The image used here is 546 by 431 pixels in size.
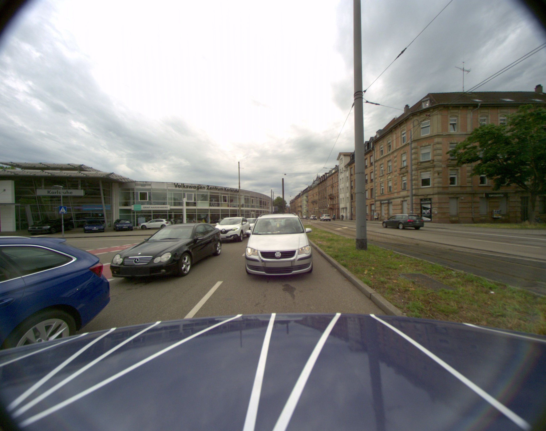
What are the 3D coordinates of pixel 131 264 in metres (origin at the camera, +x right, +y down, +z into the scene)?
(-3.35, 1.10, 4.51)

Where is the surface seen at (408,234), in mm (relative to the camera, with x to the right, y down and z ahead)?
(10527, 1283, 14952)

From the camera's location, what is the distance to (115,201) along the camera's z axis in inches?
1119

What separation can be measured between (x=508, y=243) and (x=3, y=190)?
46.5 m

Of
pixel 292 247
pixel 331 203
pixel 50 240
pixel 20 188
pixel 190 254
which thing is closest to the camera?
pixel 292 247

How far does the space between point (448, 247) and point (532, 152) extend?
19.2 metres

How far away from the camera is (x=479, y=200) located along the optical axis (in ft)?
83.3

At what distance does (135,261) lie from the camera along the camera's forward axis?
4.63m

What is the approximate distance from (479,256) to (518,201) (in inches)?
1212

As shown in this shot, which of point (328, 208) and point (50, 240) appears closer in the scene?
point (50, 240)

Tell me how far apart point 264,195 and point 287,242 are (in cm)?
4651

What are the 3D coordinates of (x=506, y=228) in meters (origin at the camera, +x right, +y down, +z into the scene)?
(20.72, 1.00, 17.12)

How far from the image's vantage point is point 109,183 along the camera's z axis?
28.2m

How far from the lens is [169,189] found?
31.0 m

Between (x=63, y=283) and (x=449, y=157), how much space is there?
3519cm

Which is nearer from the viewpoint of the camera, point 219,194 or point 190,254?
point 190,254

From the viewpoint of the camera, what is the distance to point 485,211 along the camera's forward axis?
84.0 ft

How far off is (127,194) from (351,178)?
4560 cm

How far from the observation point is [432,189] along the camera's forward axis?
83.5 ft

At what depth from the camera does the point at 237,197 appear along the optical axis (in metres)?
40.9

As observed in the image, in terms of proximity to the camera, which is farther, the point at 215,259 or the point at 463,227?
the point at 463,227

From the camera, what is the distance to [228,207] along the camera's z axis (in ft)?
122

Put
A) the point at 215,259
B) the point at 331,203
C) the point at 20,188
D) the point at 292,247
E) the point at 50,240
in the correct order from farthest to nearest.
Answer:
the point at 331,203, the point at 20,188, the point at 50,240, the point at 215,259, the point at 292,247
